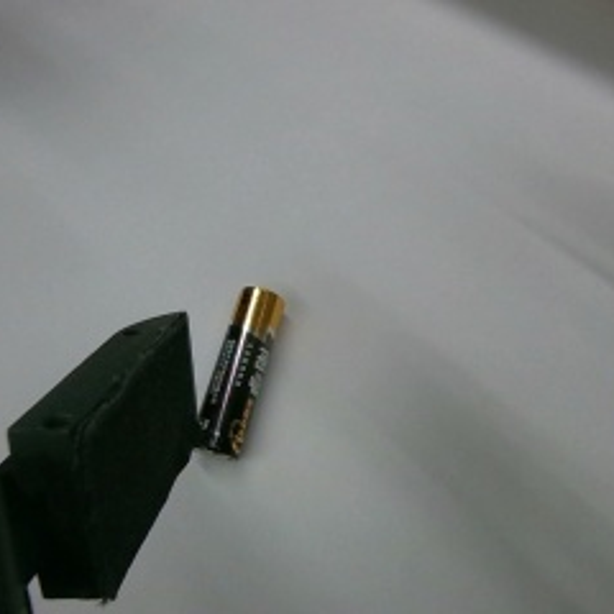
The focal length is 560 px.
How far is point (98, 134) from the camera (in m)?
0.219
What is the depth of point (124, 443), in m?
0.072
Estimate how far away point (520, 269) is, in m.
0.174
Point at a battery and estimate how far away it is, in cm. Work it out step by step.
Location: (244, 372)
Opposite edges: (214, 451), (265, 290)
Apparent size = sqrt((265 - 214)**2 + (451 - 290)**2) = 169 px
Actual size ~ 4.8 cm
Distance = focal length * actual size / apparent size = 560 * 4.8 / 169 = 15.9 cm
